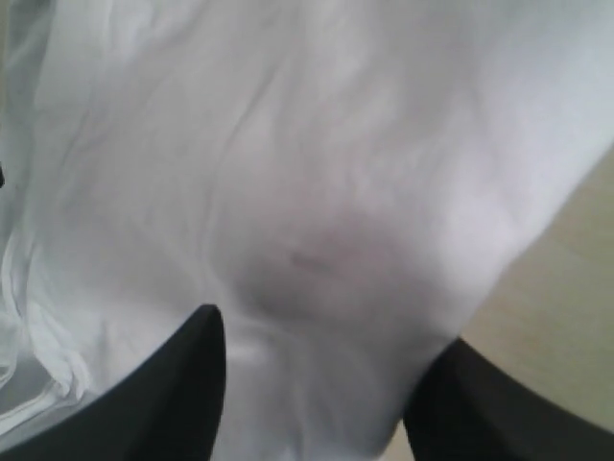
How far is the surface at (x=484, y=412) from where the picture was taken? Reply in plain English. Estimated at 7.1 centimetres.
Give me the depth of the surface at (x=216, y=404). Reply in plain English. Approximately 10.9 centimetres.
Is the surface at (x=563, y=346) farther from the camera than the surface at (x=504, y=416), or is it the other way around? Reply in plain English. Looks like the surface at (x=563, y=346).
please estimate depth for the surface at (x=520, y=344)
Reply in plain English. Around 12.6 centimetres.
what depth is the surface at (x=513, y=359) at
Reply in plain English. 12.7 centimetres from the camera.
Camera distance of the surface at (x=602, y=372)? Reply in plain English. The surface at (x=602, y=372) sits about 11.5 centimetres away.
